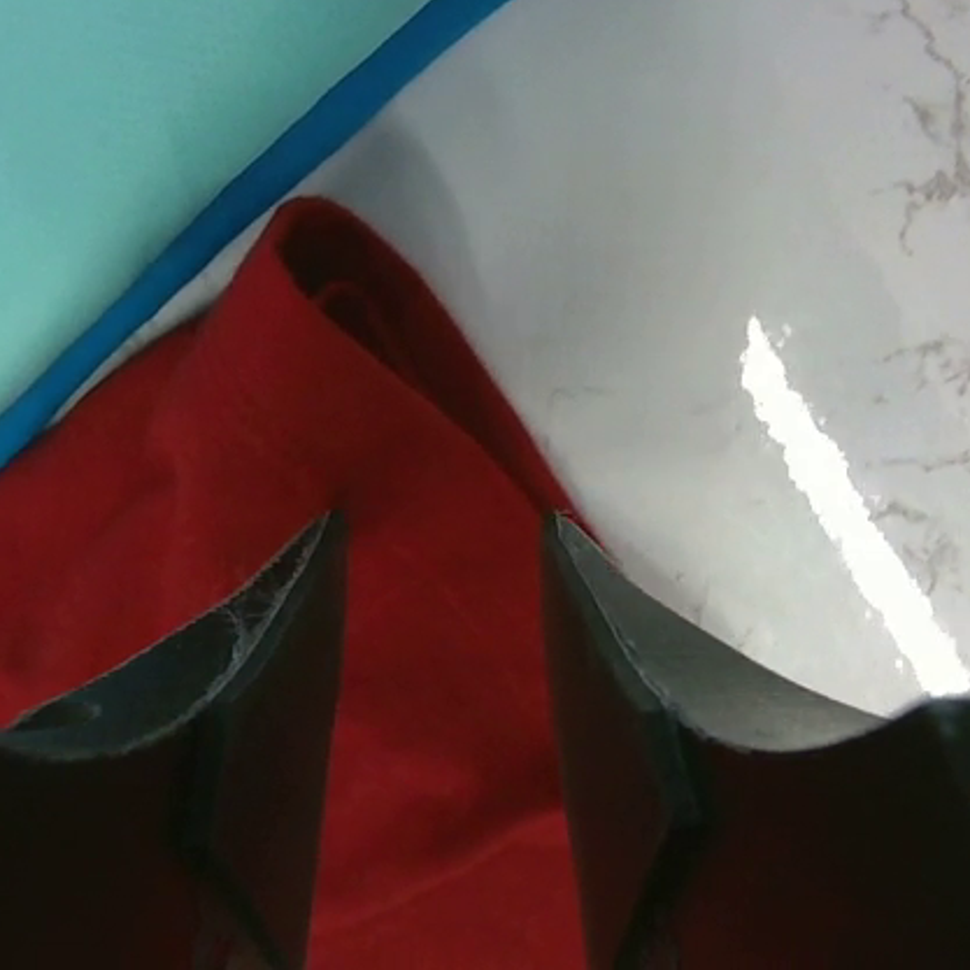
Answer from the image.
The horizontal offset in the image from the tool tip to the red cloth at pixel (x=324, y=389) is 19 mm to the left.
The gripper's remaining advance to be level with the red cloth is 22 mm.
